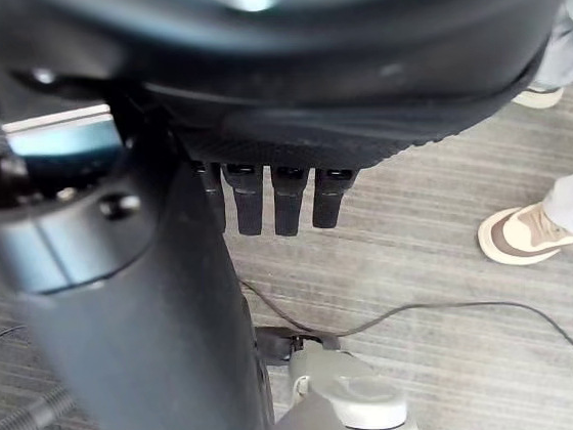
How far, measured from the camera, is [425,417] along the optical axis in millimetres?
543

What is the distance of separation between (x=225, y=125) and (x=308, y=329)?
58.2cm

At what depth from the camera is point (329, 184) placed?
135 millimetres

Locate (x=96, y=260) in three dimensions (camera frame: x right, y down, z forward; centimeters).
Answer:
(-2.8, 0.7, 4.6)

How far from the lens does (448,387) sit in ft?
1.808

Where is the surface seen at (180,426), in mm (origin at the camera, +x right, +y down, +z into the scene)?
(-22, 45, 64)

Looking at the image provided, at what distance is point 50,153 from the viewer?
1.87 inches

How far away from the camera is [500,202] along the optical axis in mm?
619

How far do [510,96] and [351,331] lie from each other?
581mm

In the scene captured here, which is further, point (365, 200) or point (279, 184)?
point (365, 200)

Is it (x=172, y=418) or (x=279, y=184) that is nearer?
(x=172, y=418)

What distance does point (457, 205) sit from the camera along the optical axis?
0.624 metres

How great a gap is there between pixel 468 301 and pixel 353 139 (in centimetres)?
63.4

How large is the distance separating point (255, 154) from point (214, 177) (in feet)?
0.158

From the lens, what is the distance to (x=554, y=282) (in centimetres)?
57.9

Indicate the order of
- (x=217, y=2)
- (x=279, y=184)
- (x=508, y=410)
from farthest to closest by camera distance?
1. (x=508, y=410)
2. (x=279, y=184)
3. (x=217, y=2)

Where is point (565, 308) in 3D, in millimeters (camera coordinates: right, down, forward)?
(523, 176, 567)

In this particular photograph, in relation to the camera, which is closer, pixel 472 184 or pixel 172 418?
pixel 172 418

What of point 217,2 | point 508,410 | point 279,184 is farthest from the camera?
point 508,410

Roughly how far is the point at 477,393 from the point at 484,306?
0.510 feet

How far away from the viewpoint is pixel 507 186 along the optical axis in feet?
2.051

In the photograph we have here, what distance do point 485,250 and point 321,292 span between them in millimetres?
329

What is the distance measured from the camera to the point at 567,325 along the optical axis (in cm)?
56.0
